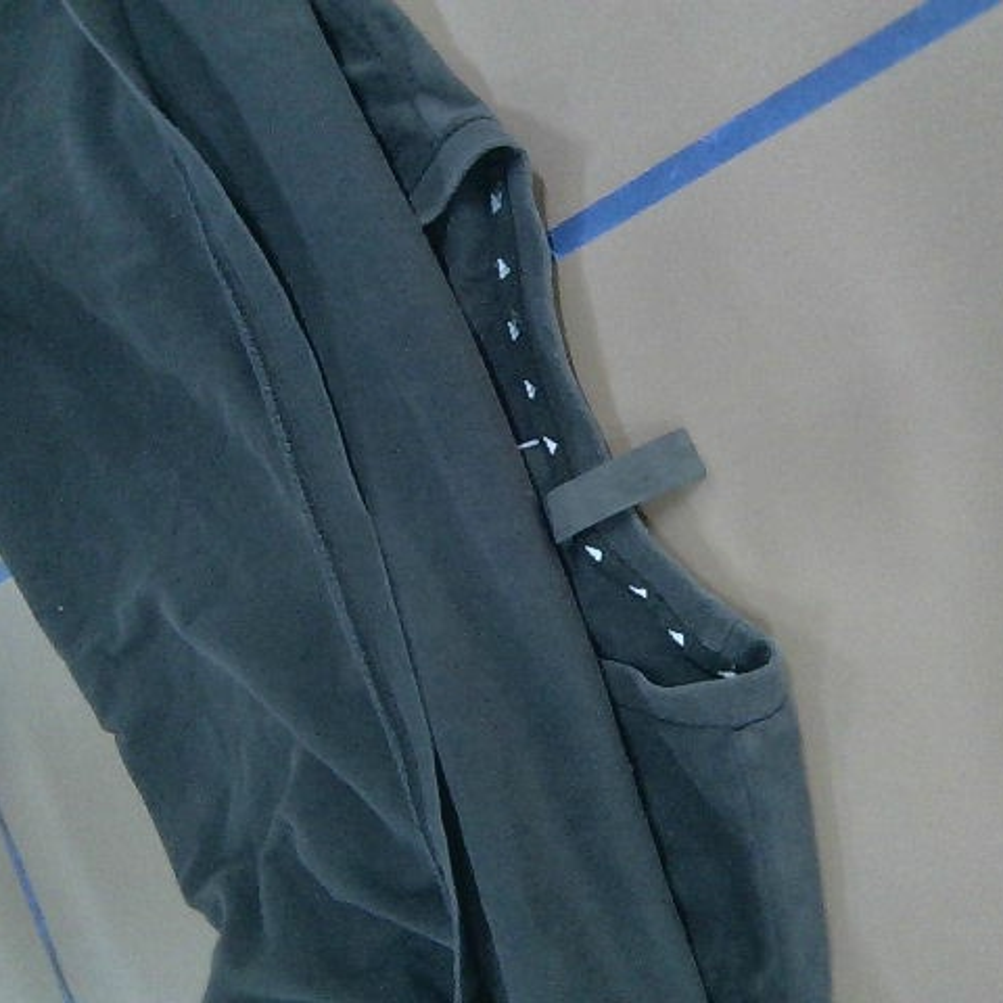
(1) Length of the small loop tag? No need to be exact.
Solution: 5 centimetres
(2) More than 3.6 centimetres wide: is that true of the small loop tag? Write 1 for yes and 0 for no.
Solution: 0
